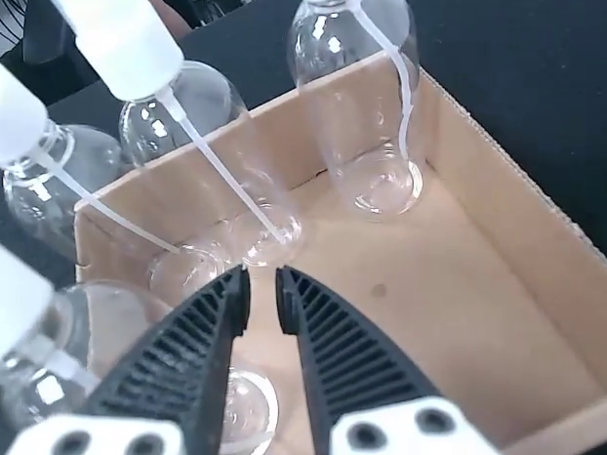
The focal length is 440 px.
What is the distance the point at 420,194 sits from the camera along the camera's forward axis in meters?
0.205

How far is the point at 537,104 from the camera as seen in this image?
8.46 inches

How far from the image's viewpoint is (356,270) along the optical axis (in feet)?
0.656

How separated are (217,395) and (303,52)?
0.344ft

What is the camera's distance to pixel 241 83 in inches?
11.08

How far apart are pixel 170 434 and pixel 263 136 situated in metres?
0.140

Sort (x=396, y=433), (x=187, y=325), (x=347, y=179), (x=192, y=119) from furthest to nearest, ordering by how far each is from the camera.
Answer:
(x=347, y=179) > (x=192, y=119) > (x=187, y=325) > (x=396, y=433)

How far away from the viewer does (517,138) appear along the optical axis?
0.685 ft

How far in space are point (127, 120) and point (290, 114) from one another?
0.242ft

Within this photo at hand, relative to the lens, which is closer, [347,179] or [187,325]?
[187,325]

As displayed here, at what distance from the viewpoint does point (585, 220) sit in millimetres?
181

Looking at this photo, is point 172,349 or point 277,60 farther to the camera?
point 277,60

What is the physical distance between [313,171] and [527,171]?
0.322ft

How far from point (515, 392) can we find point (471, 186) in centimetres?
7.9

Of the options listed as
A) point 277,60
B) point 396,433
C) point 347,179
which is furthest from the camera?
point 277,60

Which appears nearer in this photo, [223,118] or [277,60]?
[223,118]

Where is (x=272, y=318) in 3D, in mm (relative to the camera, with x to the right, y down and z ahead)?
(-14, 41, 200)

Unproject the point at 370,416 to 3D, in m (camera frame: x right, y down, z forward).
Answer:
(0.012, 0.033, 0.078)

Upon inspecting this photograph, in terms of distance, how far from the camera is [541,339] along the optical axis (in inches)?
6.56

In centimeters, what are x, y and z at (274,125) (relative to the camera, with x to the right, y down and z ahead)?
(-1.3, -4.4, 19.2)

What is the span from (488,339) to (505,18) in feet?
0.599

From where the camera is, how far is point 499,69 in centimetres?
23.1

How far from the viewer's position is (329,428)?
8.1 cm
